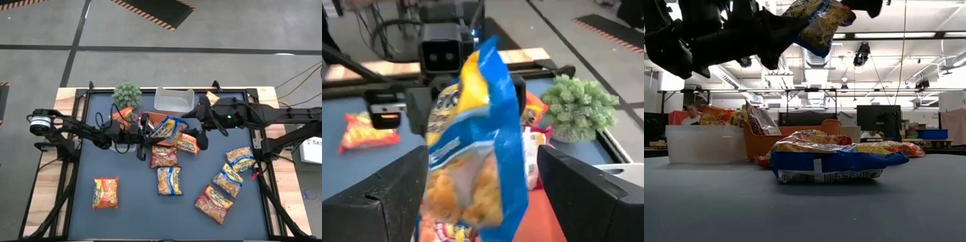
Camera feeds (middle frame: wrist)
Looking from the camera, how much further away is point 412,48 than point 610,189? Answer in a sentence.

Point 412,48 sits 204.4 cm further back.

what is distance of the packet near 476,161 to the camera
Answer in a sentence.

It's about 11.0 cm away.

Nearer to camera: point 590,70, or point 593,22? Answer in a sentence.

I'd say point 590,70.

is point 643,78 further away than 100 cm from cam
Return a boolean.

true

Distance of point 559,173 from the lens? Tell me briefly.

8.7 cm from the camera.

